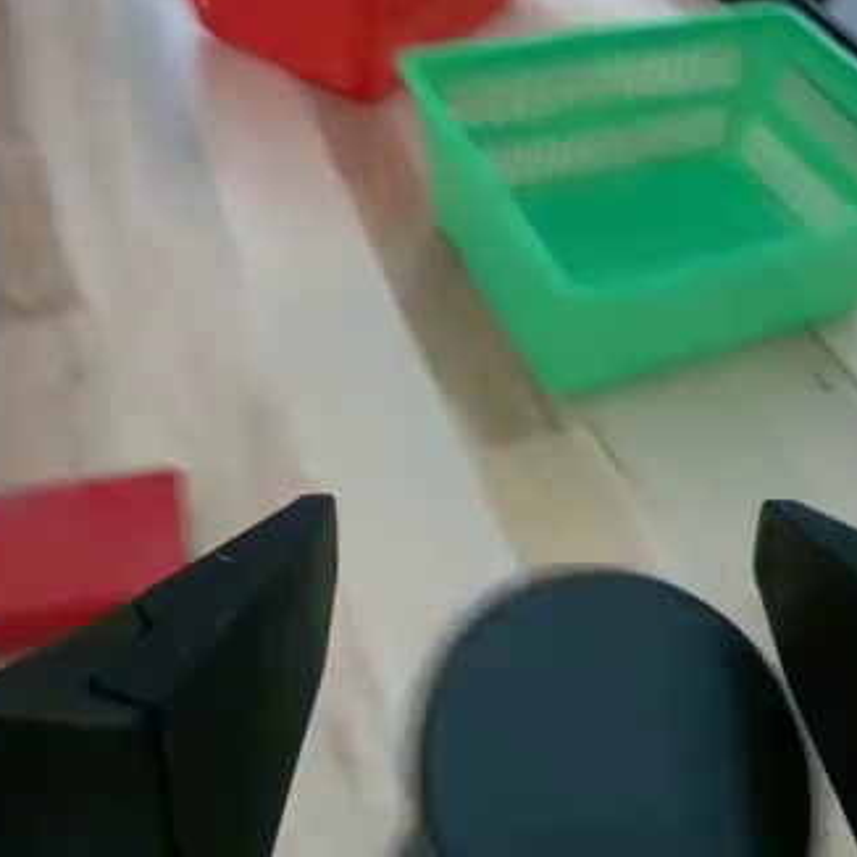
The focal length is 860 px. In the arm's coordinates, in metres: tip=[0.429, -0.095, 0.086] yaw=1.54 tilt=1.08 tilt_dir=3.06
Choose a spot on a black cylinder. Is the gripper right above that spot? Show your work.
Black cylinder: pixel (605, 716)
Going straight down, the gripper lands at: (471, 779)
Gap right in the picture ≈ 0.003 m
Gap up in the picture ≈ -0.025 m (measured in the arm's xy plane; from this camera angle, the point appears above the landing spot)
Picture right, in the arm's axes = (cos(yaw), sin(yaw)) = (cos(1.54), sin(1.54)) = (0.031, 1.000)
Picture up, in the arm's axes = (-sin(yaw), cos(yaw)) = (-1.000, 0.031)
Move = gap right × picture right + gap up × picture up = 0.003 × (0.031, 1.000) + (-0.025) × (-1.000, 0.031) = (0.025, 0.002) m
Target = tip + move = (0.429, -0.095) + (0.025, 0.002) = (0.454, -0.093) m
Length of the move = √(0.025² + 0.002²) = 0.025 m
Lined up (within 0.02 m)? 0.025 ≥ 0.02, so no
